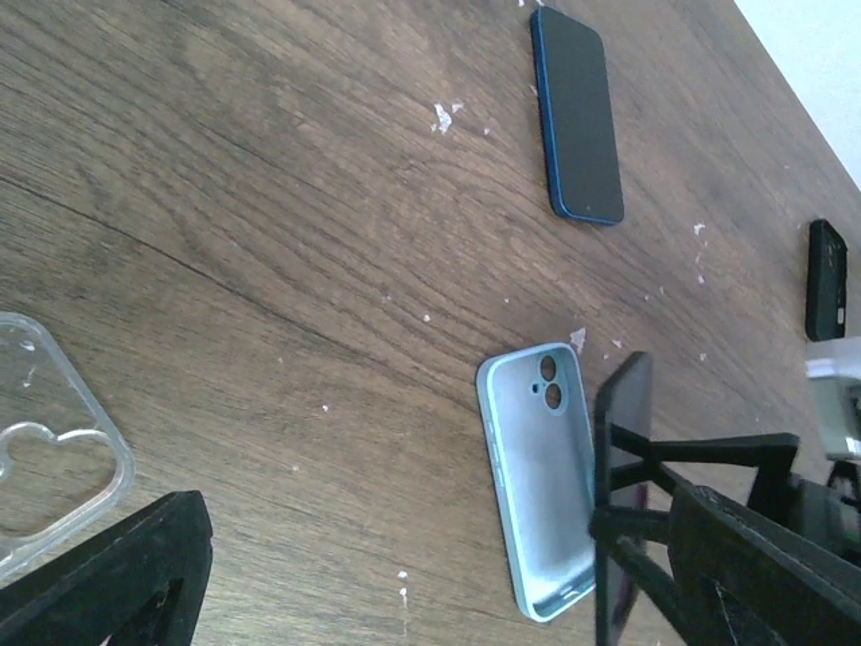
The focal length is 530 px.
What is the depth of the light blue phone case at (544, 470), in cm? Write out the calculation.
True span ≈ 15.5 cm
Opposite edges: (522, 351), (570, 606)
Apparent span = √((570 − 522)² + (606 − 351)²) = 259 px
Distance from the camera = focal length × true span / apparent span = 530 × 15.5 / 259 = 31.7 cm
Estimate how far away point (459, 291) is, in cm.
29.4
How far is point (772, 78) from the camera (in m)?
0.586
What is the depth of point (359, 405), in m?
0.253
